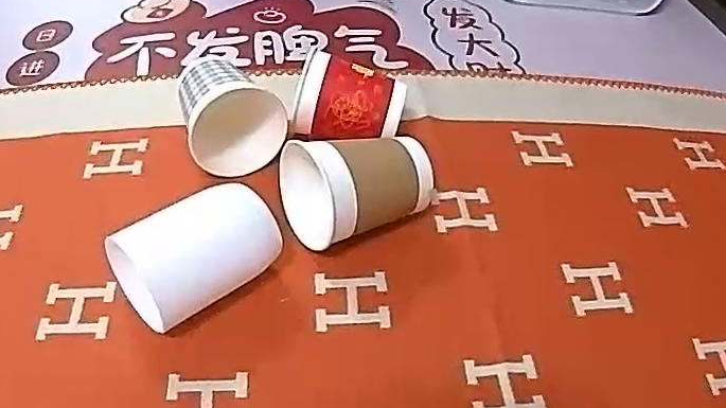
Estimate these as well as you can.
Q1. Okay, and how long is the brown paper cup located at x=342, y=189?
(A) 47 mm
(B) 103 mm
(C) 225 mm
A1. B

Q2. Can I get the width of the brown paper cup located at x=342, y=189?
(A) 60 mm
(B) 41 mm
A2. A

